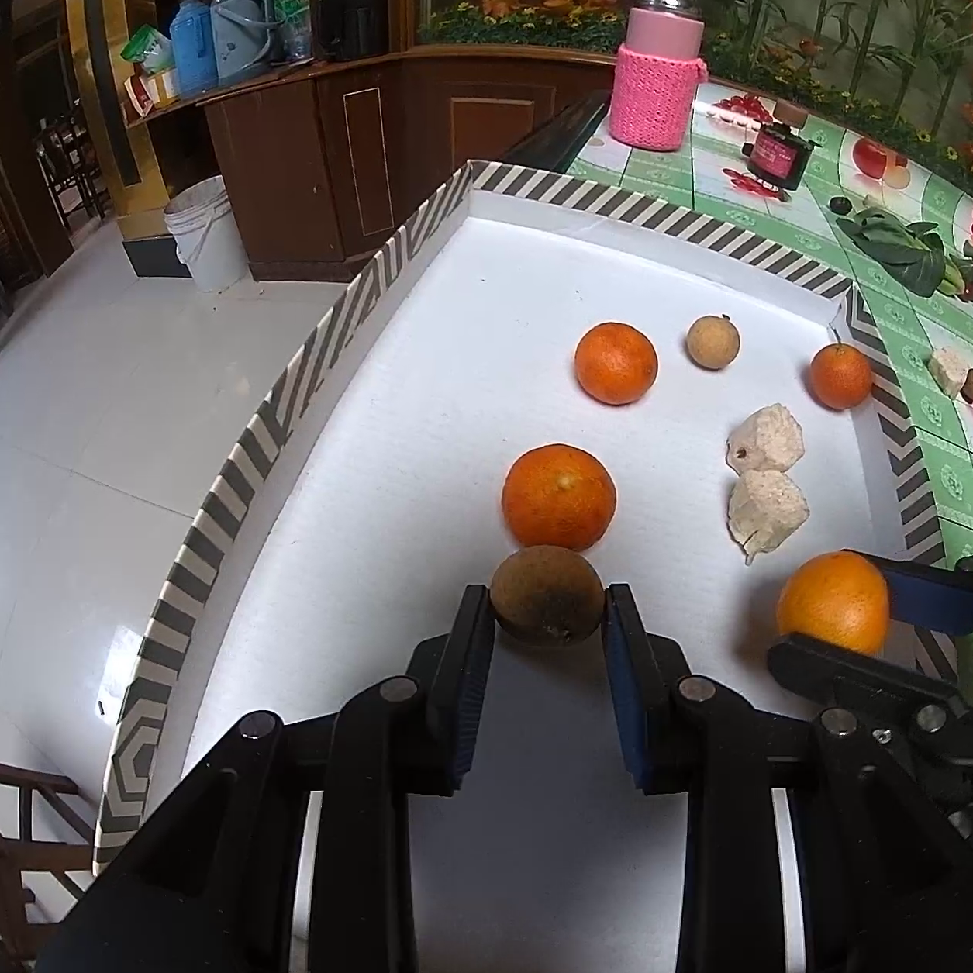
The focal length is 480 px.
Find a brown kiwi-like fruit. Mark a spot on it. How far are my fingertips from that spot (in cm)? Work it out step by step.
Where the fingertips would meet: at (545, 600), depth ≈ 13.1 cm
Brown kiwi-like fruit: at (546, 594), depth ≈ 10.9 cm
Forward = object depth − fingertip depth = 10.9 − 13.1 = -2.2 cm
Right of the fingertips ≈ 0.0 cm
Down from the fingertips ≈ -0.7 cm
Straight-line distance = √(forward² + right² + down²) = √((-2.2)² + 0.0² + (-0.7)²) = 2.3 cm
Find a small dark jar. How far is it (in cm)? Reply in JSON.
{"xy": [781, 153], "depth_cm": 34.4}
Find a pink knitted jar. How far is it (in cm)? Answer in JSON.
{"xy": [657, 84], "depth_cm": 31.2}
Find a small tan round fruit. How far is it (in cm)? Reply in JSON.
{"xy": [713, 342], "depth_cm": 18.6}
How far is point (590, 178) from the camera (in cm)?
31.3
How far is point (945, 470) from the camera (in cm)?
19.7
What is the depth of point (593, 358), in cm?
16.5
